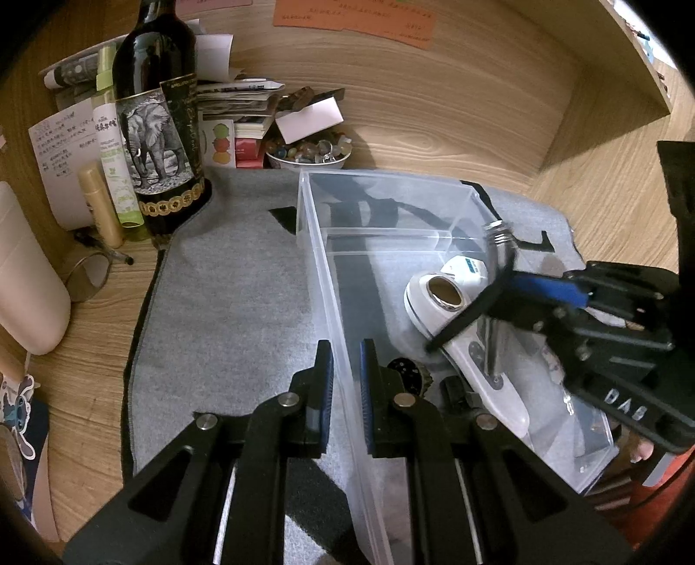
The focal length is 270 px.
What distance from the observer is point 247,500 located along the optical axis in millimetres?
40

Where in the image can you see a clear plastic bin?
[382, 178]

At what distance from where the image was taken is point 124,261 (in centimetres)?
20.4

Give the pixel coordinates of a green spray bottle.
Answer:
[108,130]

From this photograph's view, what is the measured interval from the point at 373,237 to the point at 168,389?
215 mm

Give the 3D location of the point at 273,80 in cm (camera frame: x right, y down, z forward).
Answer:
(-9.5, -26.0, 26.2)

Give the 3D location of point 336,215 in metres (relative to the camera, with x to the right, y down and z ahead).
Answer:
(-0.009, -0.056, 0.220)

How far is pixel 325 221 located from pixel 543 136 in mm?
485

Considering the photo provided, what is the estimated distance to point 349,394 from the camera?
9.7cm

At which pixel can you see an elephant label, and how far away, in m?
(160, 130), 0.133 m

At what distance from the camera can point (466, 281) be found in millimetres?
198

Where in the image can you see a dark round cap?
(406, 369)

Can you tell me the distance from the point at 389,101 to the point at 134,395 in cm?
43.7

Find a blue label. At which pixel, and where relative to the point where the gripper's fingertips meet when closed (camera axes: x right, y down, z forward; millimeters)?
[467, 266], offset (99, -48, 72)

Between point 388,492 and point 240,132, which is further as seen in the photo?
point 240,132

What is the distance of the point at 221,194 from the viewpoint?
9.24 inches

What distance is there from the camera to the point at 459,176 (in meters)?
0.425

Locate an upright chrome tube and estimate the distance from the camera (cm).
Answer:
(499, 243), 12.1 cm

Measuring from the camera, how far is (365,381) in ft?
0.297

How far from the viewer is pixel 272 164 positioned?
0.280 m

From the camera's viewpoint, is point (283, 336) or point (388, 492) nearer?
point (388, 492)

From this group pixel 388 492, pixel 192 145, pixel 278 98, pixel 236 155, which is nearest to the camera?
pixel 388 492

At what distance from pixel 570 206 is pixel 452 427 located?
1.698 ft
